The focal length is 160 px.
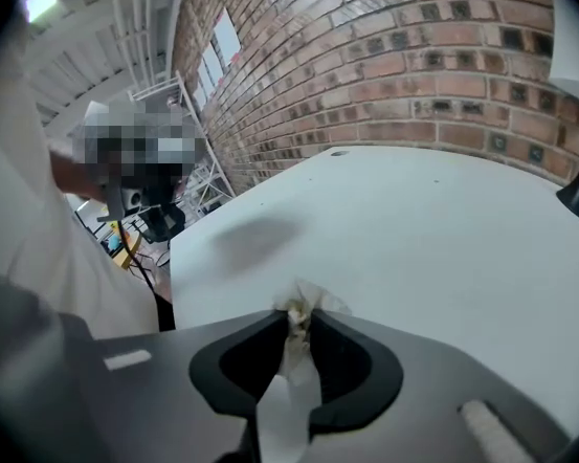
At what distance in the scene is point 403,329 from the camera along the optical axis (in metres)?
0.082

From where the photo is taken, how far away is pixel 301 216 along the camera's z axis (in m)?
0.232

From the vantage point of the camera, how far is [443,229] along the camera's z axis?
12.7 centimetres

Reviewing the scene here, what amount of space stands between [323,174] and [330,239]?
0.724 feet

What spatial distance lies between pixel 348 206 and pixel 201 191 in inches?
92.14

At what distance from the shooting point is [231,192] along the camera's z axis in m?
2.145

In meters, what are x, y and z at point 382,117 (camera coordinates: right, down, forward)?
(0.266, -0.332, 0.359)

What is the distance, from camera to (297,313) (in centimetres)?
10.2

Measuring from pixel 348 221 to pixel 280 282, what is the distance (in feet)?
0.361

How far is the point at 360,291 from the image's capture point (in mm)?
116

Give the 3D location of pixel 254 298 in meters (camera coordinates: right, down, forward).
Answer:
(-0.034, 0.064, 0.144)

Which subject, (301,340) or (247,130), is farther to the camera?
(247,130)

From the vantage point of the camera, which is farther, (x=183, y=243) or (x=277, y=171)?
(x=277, y=171)

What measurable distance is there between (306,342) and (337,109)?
0.625m

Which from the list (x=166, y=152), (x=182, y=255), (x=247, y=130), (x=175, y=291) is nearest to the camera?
(x=166, y=152)

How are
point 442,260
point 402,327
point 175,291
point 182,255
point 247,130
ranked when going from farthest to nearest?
point 247,130, point 182,255, point 175,291, point 442,260, point 402,327

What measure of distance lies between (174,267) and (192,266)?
49 millimetres

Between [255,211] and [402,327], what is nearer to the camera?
[402,327]

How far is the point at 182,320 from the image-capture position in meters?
0.144

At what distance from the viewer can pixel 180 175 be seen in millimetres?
177

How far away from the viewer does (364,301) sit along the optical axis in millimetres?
109

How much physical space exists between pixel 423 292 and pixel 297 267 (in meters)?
0.115

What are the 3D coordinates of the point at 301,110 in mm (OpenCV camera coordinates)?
(42, -498, 560)
